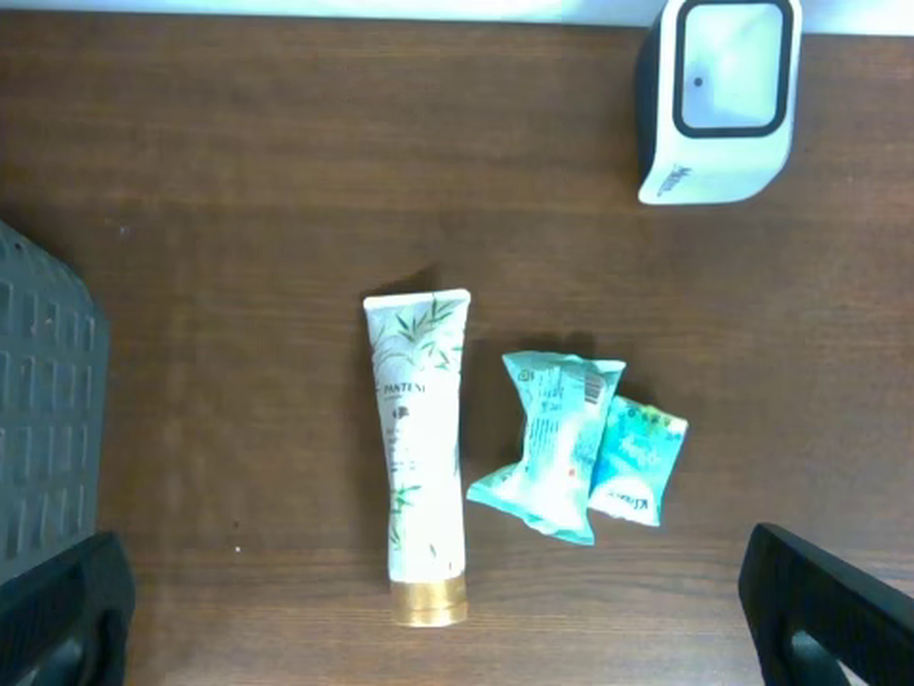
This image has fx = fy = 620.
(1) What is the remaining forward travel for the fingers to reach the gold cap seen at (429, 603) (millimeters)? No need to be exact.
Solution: 199 mm
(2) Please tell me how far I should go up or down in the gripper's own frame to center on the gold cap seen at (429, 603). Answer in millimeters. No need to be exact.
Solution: 236 mm down
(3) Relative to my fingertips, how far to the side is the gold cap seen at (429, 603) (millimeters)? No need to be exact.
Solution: 7 mm left
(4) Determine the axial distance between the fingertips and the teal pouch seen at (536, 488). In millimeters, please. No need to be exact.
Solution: 235 mm
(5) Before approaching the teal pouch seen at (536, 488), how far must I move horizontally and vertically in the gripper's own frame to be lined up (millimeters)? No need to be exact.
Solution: 58 mm right / 177 mm down
